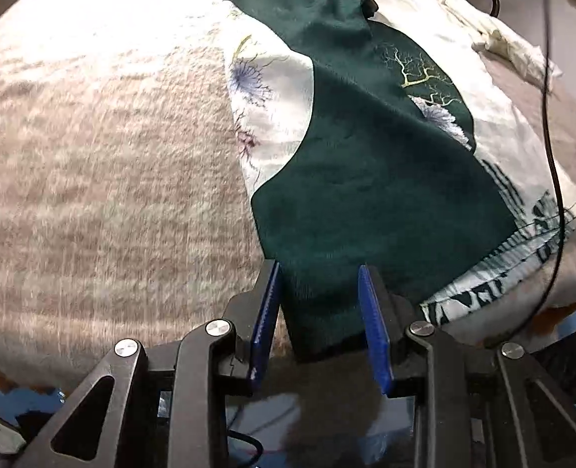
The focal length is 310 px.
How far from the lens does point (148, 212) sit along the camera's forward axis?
0.146 m

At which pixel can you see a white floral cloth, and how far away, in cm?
[268, 97], 18.2 cm

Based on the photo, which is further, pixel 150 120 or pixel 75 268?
pixel 150 120

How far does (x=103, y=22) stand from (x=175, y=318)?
29.6cm

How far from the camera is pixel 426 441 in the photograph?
4.8 cm

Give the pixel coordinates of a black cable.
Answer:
(545,127)

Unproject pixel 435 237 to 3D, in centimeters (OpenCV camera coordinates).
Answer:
(8.6, 0.4, 16.5)

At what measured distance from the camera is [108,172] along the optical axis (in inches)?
5.94

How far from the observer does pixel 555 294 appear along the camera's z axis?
0.582ft

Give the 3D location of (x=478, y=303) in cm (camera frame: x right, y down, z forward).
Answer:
(10.8, 4.4, 15.0)

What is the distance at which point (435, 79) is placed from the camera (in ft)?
0.832

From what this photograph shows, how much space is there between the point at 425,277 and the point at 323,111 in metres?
0.120

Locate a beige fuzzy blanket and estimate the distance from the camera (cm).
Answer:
[68, 177], 14.4 cm

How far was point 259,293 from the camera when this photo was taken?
0.101 metres

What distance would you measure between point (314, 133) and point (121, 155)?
4.66 inches

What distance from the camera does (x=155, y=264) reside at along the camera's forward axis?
136mm

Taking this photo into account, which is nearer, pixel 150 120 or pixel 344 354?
pixel 344 354

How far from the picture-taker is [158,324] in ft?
0.410

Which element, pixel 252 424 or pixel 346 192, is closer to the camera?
pixel 252 424

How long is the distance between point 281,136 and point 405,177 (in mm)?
81

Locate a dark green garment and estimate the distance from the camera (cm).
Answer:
(367, 157), 17.8 cm
